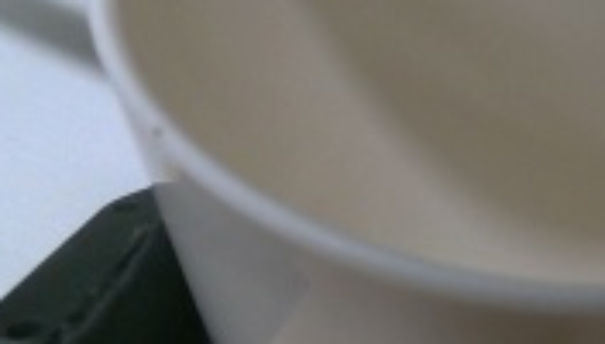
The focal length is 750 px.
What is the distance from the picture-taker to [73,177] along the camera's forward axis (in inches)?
7.46

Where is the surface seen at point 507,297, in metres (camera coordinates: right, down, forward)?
(0.010, 0.006, 0.036)

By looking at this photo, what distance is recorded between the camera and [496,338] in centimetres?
4.6

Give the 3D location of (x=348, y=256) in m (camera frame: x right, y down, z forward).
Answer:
(0.002, 0.004, 0.038)

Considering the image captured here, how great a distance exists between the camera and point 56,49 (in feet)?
0.72

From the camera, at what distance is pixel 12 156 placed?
0.641 feet

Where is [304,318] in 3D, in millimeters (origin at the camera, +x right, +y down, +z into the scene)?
(0, 11, 55)

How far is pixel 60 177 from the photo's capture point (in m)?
0.19

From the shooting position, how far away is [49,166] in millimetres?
192

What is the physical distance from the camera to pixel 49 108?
20.6cm

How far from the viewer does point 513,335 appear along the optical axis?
0.04 m

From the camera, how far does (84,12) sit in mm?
232
